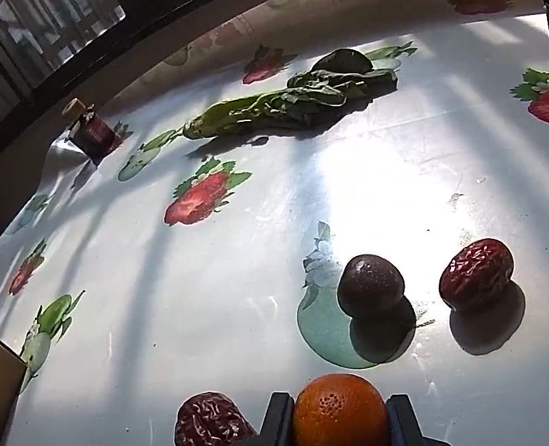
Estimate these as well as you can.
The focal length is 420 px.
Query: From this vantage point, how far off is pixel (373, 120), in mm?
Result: ~281mm
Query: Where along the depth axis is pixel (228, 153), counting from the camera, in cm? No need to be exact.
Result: ~35cm
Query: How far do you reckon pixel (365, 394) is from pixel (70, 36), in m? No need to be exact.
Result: ~1.67m
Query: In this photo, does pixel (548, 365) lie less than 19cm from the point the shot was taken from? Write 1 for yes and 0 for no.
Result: 1
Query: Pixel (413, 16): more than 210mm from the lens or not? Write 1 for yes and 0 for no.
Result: 1
